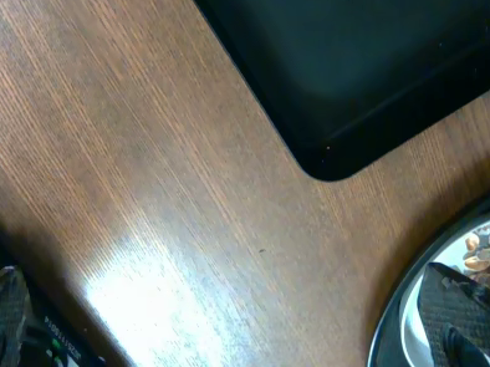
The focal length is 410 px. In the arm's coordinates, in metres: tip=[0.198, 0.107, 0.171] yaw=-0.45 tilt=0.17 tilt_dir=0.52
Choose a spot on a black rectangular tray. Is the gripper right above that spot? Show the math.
Black rectangular tray: at (363, 19)
Where the gripper would land: (200, 110)
Error right in the picture ≈ 0.107 m
Error up in the picture ≈ 0.058 m
Picture right, in the arm's axes = (cos(yaw), sin(yaw)) = (cos(-0.45), sin(-0.45)) = (0.900, -0.435)
Picture up, in the arm's axes = (-sin(yaw), cos(yaw)) = (0.435, 0.900)
Move = error right × picture right + error up × picture up = 0.107 × (0.900, -0.435) + 0.058 × (0.435, 0.900) = (0.122, 0.006) m
Target = tip + move = (0.198, 0.107) + (0.122, 0.006) = (0.320, 0.113) m
Length of the move = √(0.122² + 0.006²) = 0.122 m
Lined up (within 0.02 m)? 0.122 ≥ 0.02, so no
